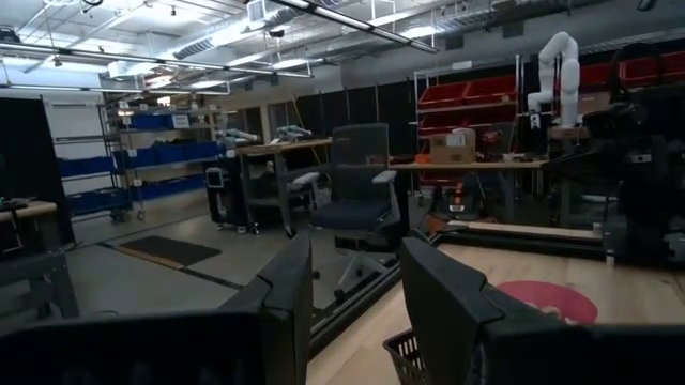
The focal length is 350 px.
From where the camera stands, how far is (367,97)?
199.29 inches

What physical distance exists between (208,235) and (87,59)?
11.953 feet

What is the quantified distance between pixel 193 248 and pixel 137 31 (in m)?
3.822

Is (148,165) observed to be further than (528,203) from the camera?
Yes

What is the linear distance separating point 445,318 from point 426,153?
3139mm

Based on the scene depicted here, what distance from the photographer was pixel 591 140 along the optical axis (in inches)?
19.61

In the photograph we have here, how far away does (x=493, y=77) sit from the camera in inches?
138.47

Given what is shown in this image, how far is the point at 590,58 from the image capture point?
3.532 meters

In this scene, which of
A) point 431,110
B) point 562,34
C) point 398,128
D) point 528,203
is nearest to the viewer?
point 562,34

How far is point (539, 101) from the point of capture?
2.395 metres

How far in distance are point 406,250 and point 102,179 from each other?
5.634 meters

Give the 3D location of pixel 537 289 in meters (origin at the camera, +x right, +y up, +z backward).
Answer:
(0.256, -0.124, -0.457)

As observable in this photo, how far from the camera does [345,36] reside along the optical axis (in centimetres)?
532.1

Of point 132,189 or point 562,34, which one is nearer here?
point 562,34

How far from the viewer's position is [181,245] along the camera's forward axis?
3.717 metres

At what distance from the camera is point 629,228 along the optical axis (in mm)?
599

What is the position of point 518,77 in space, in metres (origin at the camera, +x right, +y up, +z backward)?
(1.727, 1.178, -3.419)

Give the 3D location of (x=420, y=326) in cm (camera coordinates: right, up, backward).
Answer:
(2.0, -3.5, -9.2)

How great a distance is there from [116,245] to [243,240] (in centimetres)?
152.5

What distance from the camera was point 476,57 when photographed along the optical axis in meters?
5.106

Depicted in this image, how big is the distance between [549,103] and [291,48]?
167.69 inches

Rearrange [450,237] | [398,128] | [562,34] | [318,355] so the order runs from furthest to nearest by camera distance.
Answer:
[398,128] → [562,34] → [450,237] → [318,355]

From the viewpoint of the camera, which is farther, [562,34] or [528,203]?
[528,203]
